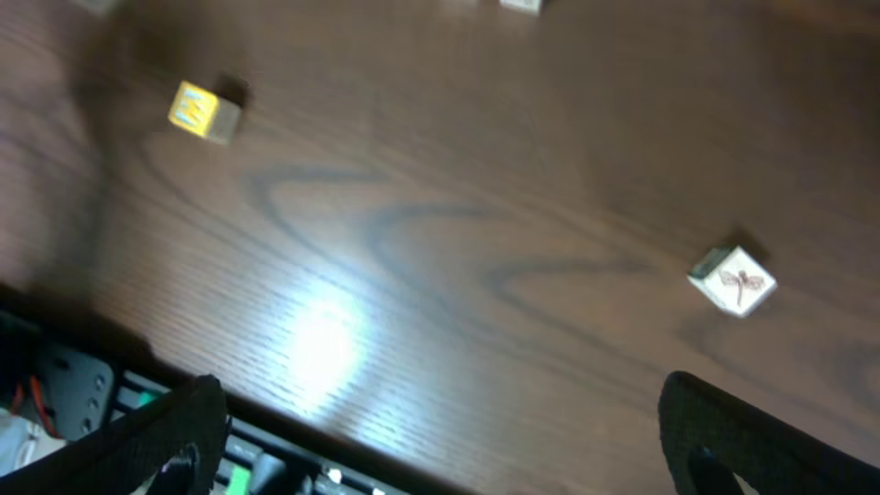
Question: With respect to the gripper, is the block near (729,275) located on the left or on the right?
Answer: Right.

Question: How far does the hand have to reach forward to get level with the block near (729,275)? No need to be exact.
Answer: 0.17 metres.

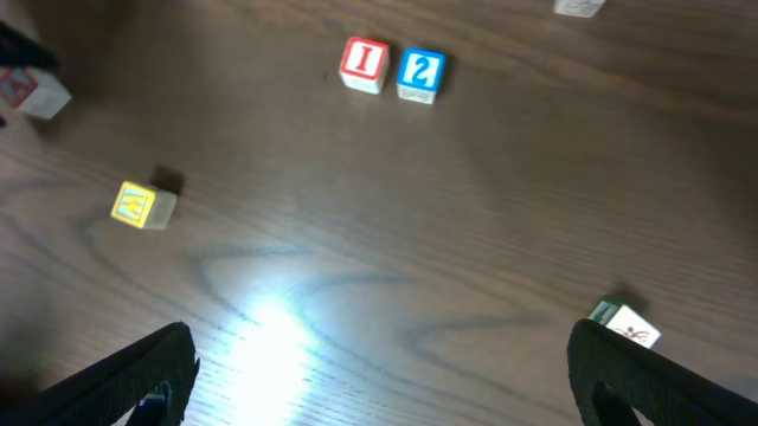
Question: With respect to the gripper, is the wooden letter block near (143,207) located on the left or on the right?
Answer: Left.

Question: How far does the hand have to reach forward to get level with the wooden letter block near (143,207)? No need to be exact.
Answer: 0.20 metres.

